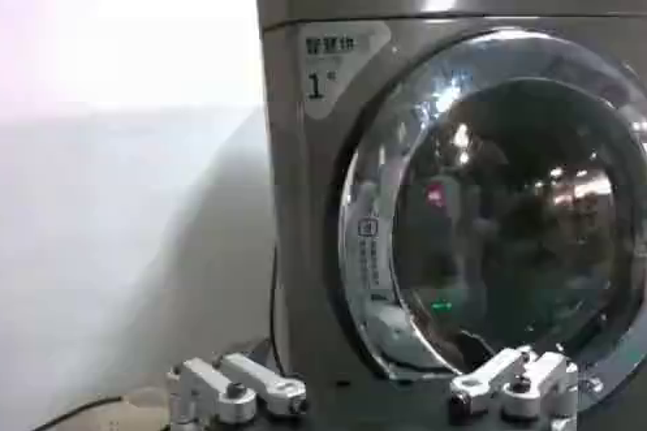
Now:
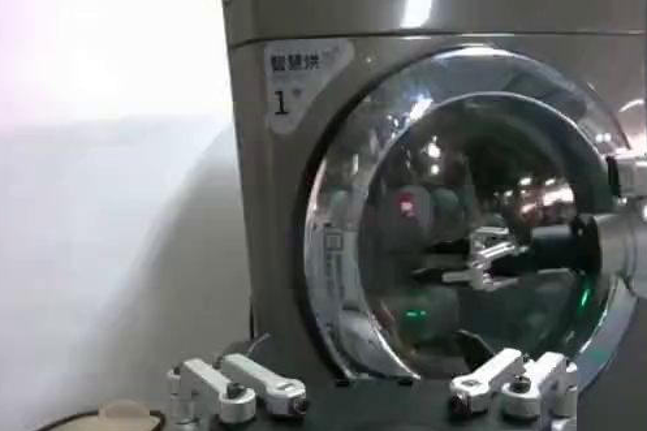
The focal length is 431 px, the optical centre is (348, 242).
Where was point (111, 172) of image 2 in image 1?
[133, 162]
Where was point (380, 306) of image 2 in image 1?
[414, 298]
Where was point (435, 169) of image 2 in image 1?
[464, 159]
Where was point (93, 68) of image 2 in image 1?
[116, 57]
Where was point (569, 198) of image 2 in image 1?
[605, 190]
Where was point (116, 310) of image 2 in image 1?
[137, 300]
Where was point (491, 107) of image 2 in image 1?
[527, 93]
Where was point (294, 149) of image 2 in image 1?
[328, 134]
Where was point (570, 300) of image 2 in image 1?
[604, 293]
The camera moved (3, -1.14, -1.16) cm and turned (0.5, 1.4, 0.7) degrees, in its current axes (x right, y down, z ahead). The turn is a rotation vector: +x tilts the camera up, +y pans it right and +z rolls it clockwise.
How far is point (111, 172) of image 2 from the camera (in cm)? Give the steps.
Match in image 1: (133, 162)
Lens distortion: small
Without the rotation = (133, 162) rotated by (-0.5, -1.4, -0.7) degrees = (119, 168)
Disparity in x = 119 - 111 = 8 px, too small to triangulate
Estimated depth ~ 114.1 cm
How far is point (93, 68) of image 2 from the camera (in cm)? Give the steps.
Match in image 1: (116, 57)
Lens distortion: small
Without the rotation = (116, 57) rotated by (-0.5, -1.4, -0.7) degrees = (101, 62)
Disparity in x = 101 - 93 = 8 px, too small to triangulate
Estimated depth ~ 111.8 cm
